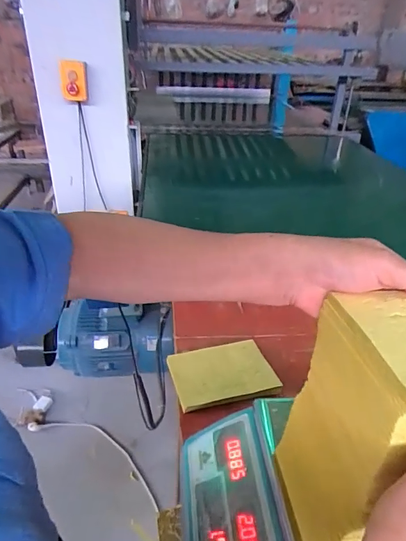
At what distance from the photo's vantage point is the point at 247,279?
0.33m

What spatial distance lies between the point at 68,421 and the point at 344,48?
225.7cm

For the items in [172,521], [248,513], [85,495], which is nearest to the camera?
[248,513]

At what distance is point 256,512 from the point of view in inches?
15.83

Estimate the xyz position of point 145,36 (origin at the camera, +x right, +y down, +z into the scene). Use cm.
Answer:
(-28.0, -114.1, 192.3)

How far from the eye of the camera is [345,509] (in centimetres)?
29.7

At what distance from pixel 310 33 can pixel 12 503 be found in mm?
2441

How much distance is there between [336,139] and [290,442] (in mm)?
2053

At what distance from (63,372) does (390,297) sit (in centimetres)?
157.3

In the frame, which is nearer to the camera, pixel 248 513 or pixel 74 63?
pixel 248 513

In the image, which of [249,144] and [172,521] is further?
[249,144]

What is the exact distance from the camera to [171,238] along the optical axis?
1.168 feet

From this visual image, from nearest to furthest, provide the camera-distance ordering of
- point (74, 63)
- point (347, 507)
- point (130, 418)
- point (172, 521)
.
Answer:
point (347, 507) → point (172, 521) → point (74, 63) → point (130, 418)

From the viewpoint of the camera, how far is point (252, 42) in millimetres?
1995

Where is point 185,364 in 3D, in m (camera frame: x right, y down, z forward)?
(-0.030, 0.156, 0.657)

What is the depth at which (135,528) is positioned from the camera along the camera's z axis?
126.7 cm

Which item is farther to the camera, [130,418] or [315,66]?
[315,66]

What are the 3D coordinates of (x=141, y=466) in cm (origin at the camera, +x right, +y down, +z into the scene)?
(-22.0, 70.3, 141.2)

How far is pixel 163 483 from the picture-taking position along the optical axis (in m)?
1.36

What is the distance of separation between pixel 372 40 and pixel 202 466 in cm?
233.9

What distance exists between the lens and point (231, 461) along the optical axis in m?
0.46

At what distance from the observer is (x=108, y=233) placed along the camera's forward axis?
1.211ft

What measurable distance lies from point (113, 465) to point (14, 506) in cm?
131.7
